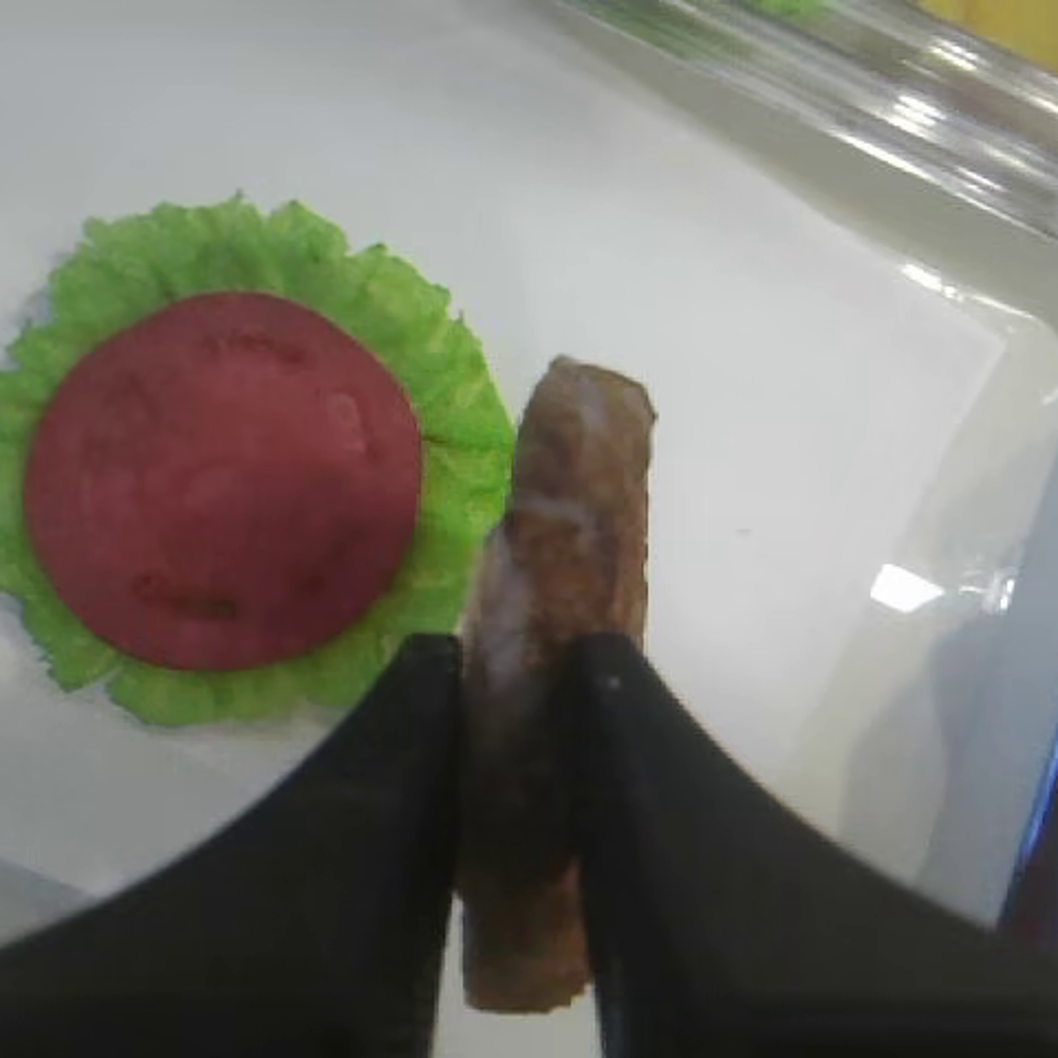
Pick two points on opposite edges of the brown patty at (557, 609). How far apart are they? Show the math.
Actual size ≈ 7.6 cm
Opposite edges: (494, 1010), (596, 367)
Apparent size = √((596 − 494)² + (1010 − 367)²) = 651 px
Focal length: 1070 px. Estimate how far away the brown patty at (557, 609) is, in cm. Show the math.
Depth = focal length × actual size / apparent size = 1070 × 7.6 / 651 = 12.5 cm
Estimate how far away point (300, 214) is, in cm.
25.2
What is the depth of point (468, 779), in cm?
11.4
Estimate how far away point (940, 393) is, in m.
0.291
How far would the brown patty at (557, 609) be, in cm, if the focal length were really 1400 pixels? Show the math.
Depth = focal length × actual size / apparent size = 1400 × 7.6 / 651 = 16.3 cm
